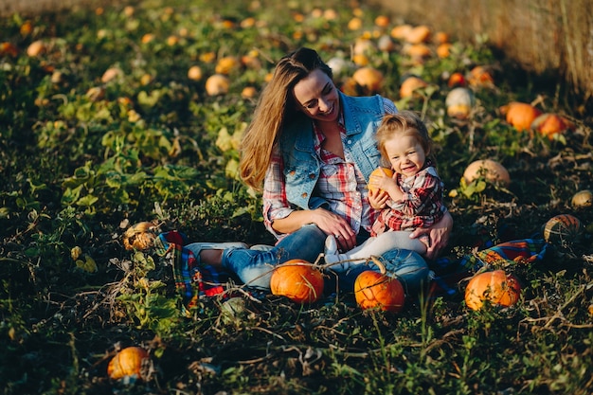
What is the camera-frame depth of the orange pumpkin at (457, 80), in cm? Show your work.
Edge pixels: (448, 81), (466, 81)
Real span parallel to the image plane ~ 18.2 cm
Span in the image = 466 - 448 = 18 px
Focal length ~ 640 px
Depth = focal length * real span / span in the image = 640 * 18.2 / 18 = 647.1 cm
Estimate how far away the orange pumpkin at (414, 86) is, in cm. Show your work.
Edge pixels: (400, 96), (423, 80)
Real span parallel to the image plane ~ 27.4 cm
Span in the image = sqrt((423 - 400)**2 + (96 - 80)**2) = 28 px
Depth = focal length * real span / span in the image = 640 * 27.4 / 28 = 626.3 cm
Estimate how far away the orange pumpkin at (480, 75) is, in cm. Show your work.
Edge pixels: (467, 78), (492, 78)
Real span parallel to the image plane ~ 25.1 cm
Span in the image = 492 - 467 = 25 px
Depth = focal length * real span / span in the image = 640 * 25.1 / 25 = 642.6 cm
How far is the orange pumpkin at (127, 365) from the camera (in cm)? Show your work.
Edge pixels: (108, 363), (143, 363)
Real span parallel to the image plane ~ 16.2 cm
Span in the image = 143 - 108 = 35 px
Depth = focal length * real span / span in the image = 640 * 16.2 / 35 = 296.2 cm
